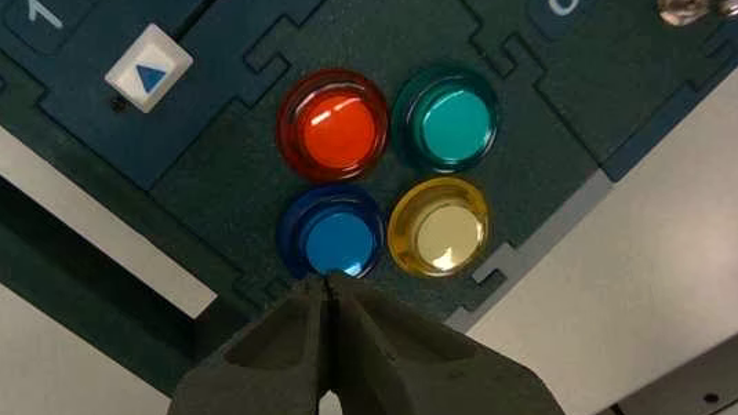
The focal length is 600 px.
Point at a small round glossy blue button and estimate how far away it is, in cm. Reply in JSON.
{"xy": [331, 235], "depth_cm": 17.2}
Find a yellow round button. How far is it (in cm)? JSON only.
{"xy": [440, 226], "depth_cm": 17.8}
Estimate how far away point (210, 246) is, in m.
0.18
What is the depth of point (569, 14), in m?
0.17
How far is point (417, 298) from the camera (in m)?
0.19
